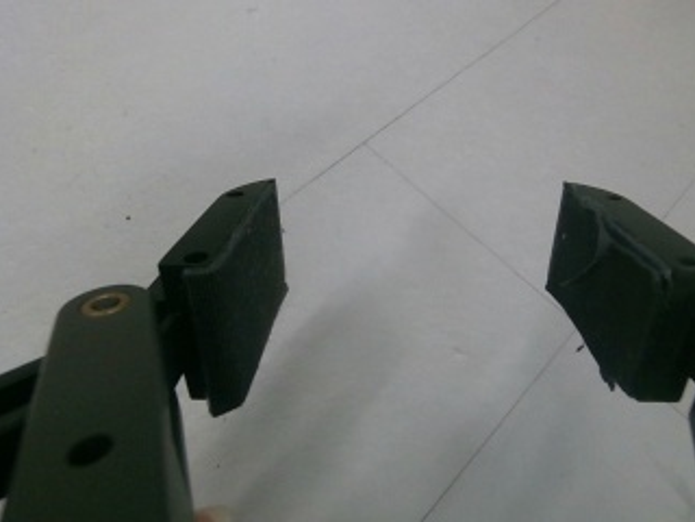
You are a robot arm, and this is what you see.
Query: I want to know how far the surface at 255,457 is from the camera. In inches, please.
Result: 4.7 in.
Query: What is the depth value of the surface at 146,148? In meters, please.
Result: 0.161 m.
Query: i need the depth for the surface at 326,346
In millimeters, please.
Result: 133 mm.
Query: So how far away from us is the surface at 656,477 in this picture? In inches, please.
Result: 4.6 in.
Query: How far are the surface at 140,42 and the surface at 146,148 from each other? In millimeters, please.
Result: 52 mm.
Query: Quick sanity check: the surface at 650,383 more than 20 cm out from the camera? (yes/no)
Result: No.
